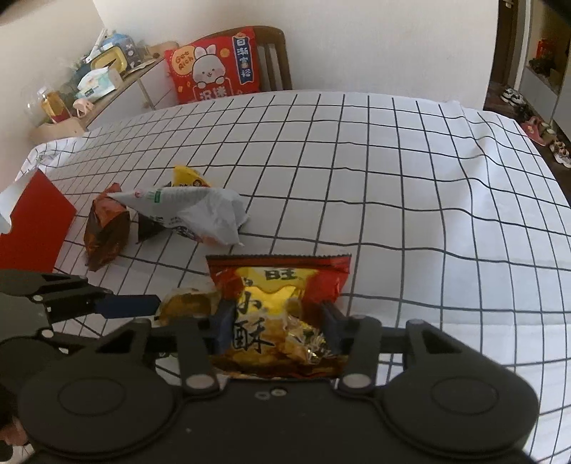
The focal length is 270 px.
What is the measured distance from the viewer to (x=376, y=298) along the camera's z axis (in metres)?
0.189

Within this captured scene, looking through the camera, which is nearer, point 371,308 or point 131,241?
point 371,308

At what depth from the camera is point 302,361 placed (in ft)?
0.370

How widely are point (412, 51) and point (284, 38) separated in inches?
18.46

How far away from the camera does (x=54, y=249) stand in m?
0.294

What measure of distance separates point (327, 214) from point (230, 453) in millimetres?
223

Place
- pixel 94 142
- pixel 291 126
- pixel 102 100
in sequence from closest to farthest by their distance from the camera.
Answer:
pixel 291 126, pixel 94 142, pixel 102 100

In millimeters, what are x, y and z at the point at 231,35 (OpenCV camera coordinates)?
(-178, -748, 728)

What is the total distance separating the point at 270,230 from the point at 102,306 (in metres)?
0.159

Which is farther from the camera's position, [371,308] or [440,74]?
[440,74]

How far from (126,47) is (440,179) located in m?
1.171

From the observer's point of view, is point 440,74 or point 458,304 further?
point 440,74

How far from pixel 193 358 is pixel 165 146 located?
394 millimetres

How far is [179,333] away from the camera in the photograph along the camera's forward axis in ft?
0.261

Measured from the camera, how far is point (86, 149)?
0.479 metres

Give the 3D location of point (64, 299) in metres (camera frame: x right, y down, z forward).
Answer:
(-0.144, 0.037, 0.131)

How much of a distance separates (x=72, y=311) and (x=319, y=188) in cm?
24.5

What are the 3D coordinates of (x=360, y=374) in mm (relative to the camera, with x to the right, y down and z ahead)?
(20, 33, 59)

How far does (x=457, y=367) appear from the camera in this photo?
2.11 inches

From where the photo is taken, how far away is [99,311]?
0.156 metres

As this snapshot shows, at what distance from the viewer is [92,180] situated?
1.258 feet

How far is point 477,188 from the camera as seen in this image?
217mm

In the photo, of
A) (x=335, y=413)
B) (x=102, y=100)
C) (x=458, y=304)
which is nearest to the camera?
(x=335, y=413)
